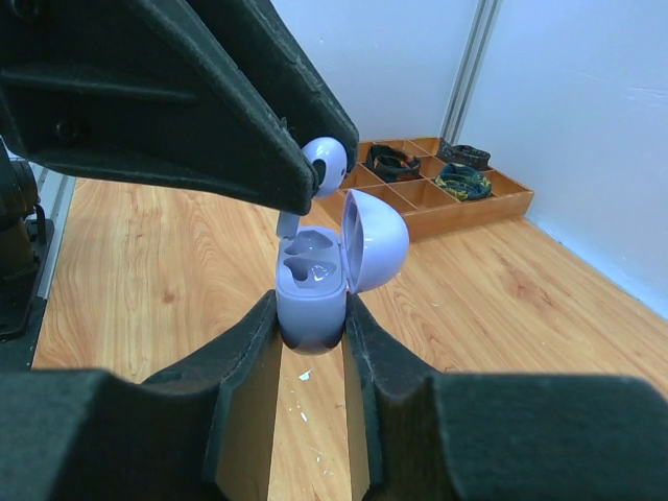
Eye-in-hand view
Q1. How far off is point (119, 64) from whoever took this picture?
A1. 4 in

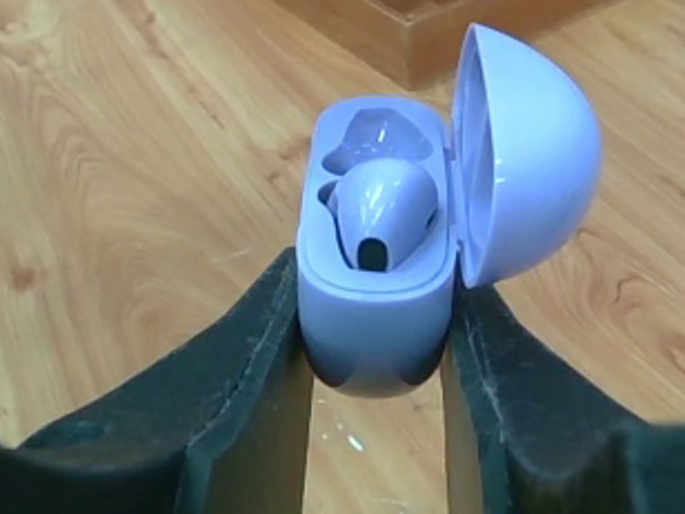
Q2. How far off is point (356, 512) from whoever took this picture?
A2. 14 in

